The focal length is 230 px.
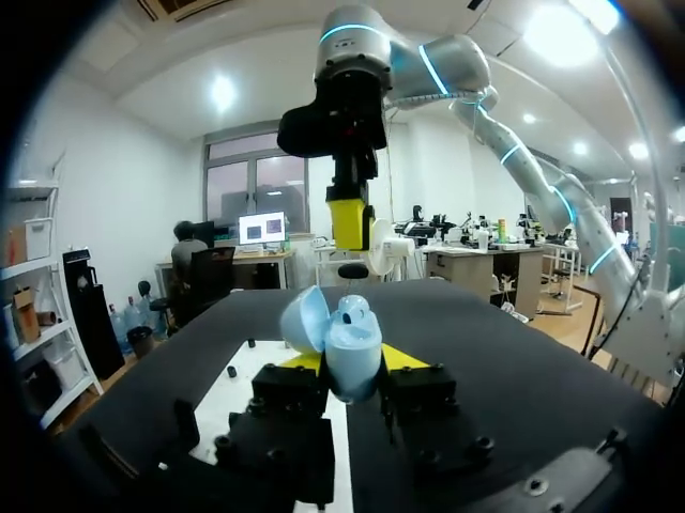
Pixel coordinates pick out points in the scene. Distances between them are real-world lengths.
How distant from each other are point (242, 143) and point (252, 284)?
2.040m

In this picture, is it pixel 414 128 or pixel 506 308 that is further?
pixel 414 128

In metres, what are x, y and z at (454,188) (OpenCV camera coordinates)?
(1.330, -0.948, 2.623)

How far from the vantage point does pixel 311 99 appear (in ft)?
6.751

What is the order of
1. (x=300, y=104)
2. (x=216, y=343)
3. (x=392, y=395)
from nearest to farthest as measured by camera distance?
1. (x=392, y=395)
2. (x=216, y=343)
3. (x=300, y=104)

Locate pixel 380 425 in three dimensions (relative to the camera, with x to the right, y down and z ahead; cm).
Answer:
(2.5, 15.0, 16.3)

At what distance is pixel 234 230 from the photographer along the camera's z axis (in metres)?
2.695

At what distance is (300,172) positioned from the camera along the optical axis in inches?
108.52

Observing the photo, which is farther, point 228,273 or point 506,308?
point 228,273

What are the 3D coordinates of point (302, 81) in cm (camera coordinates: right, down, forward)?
(-49.9, -178.9, 167.4)

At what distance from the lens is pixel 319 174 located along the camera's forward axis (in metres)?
2.687

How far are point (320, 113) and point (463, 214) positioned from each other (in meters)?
2.955

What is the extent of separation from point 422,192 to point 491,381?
2.713 metres

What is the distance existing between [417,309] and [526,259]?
160.2 centimetres

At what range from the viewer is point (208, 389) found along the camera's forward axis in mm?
198

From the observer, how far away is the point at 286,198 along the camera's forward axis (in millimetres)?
2791

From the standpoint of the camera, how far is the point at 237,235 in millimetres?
2696

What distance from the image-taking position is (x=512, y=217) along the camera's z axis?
2.794 metres

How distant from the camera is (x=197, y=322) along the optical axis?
1.316 feet

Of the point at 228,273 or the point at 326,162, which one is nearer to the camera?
the point at 228,273

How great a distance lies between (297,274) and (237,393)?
2.572m

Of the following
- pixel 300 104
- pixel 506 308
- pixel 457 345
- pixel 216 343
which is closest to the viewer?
pixel 457 345

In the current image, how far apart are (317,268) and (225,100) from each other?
2.188 metres
